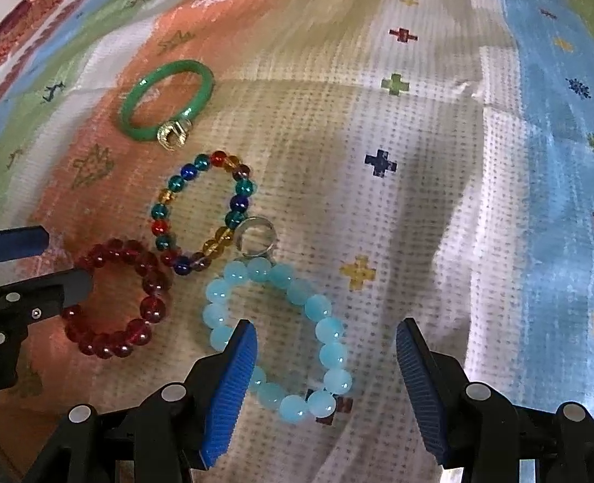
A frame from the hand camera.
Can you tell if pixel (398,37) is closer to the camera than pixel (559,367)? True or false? False.
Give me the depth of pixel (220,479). 4.8 inches.
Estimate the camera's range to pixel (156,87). 8.9 inches.
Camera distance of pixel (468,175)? 6.0 inches.
